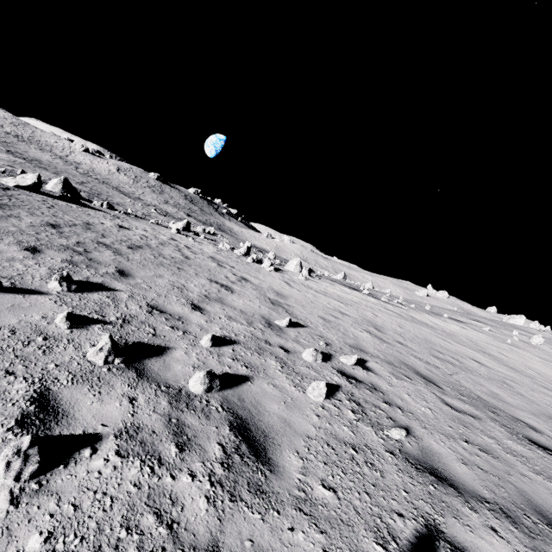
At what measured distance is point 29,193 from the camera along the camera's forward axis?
604 inches

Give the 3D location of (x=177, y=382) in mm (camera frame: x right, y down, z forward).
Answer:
(-1264, 1364, 3533)

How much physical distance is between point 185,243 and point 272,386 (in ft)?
50.2

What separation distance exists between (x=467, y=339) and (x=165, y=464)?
654 inches

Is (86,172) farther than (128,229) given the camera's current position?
Yes

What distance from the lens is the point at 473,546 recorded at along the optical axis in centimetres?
267

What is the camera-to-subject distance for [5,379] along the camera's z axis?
267cm

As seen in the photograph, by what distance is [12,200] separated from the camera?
38.3ft

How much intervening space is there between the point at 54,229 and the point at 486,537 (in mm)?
12326

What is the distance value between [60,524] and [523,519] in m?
4.75

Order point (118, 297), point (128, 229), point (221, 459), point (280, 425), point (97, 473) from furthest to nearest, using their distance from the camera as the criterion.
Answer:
point (128, 229) > point (118, 297) > point (280, 425) > point (221, 459) > point (97, 473)

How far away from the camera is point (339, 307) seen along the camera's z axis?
12.6 m

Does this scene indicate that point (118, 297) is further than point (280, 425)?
Yes

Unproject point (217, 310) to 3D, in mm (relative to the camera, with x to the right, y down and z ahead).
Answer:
(-1435, 861, 6805)

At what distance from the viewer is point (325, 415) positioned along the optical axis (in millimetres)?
3971

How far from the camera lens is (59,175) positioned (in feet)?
117

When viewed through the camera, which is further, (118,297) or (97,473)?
(118,297)

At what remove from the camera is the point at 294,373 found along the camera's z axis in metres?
4.89

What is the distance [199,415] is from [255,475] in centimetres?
90

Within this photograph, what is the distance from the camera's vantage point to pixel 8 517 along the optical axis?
66.7 inches

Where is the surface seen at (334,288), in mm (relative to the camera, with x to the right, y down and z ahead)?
(3853, 828, 18266)

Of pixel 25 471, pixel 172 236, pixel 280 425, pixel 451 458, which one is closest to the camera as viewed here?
pixel 25 471

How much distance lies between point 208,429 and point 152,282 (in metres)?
5.26
